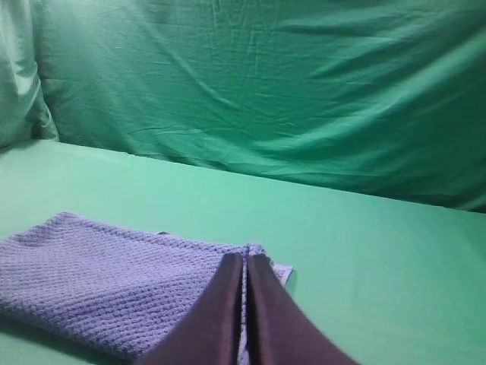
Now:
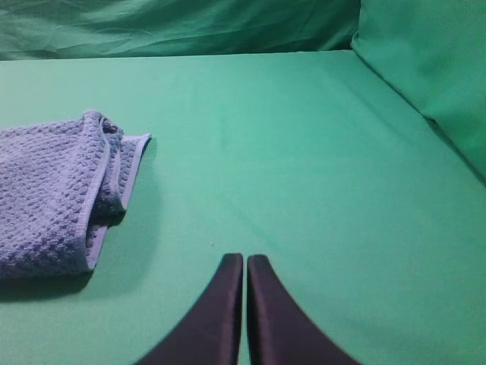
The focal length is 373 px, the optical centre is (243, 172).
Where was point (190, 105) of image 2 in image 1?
[329, 244]
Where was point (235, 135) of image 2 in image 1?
[366, 288]
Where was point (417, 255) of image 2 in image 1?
out of view
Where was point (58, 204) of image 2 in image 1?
hidden
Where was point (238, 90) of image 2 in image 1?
[374, 237]
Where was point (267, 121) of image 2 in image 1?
[399, 280]
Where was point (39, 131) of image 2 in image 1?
[215, 250]
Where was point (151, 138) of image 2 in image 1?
[293, 270]
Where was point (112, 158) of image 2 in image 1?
hidden
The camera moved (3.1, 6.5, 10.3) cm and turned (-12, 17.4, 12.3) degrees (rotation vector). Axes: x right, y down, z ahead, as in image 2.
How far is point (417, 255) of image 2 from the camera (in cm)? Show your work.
Match in image 1: out of view, so can't triangulate
Depth ≈ 28.9 cm
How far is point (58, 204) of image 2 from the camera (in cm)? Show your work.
Match in image 1: hidden, so can't triangulate
Depth ≈ 28.9 cm
